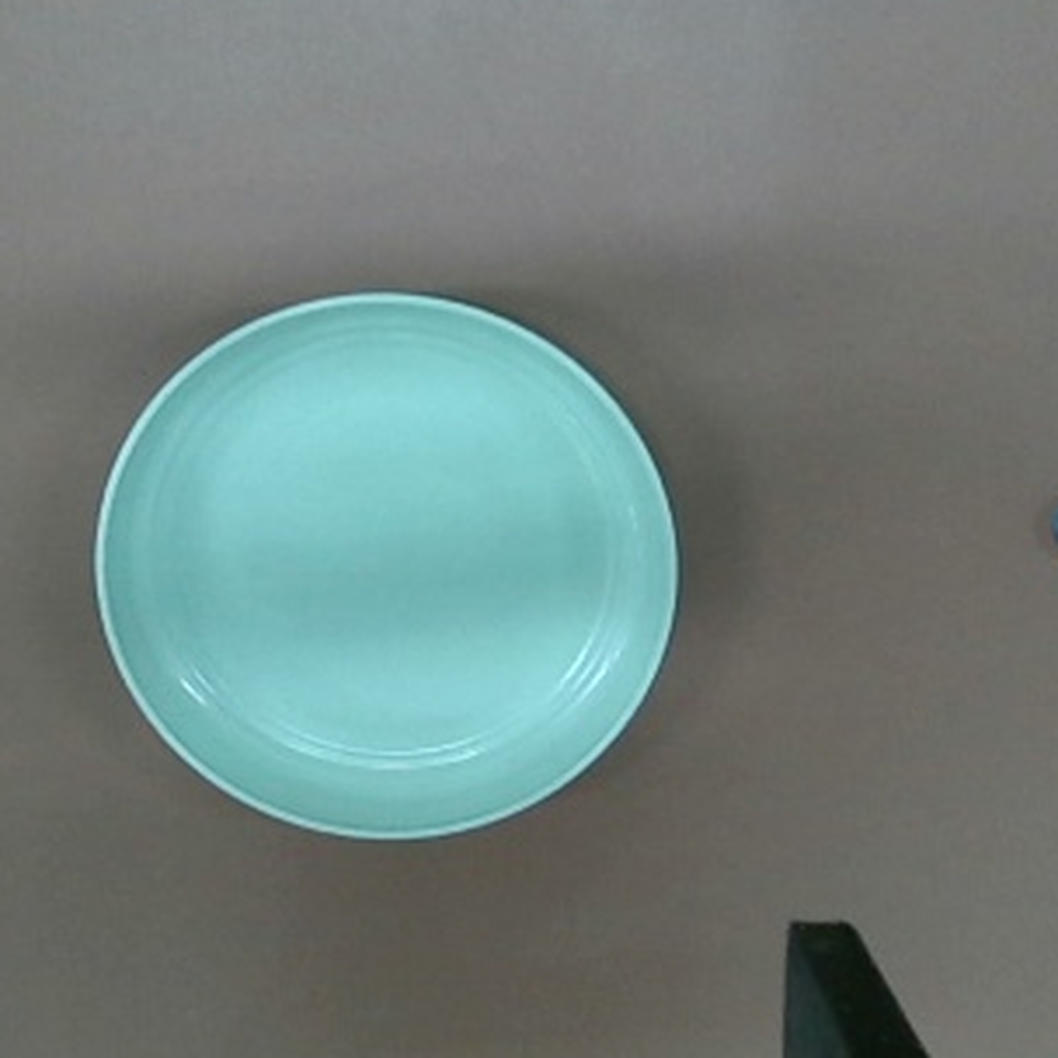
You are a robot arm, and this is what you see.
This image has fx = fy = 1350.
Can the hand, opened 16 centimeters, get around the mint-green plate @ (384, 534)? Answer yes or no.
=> no
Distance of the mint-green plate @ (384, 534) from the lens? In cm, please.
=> 48.1 centimeters
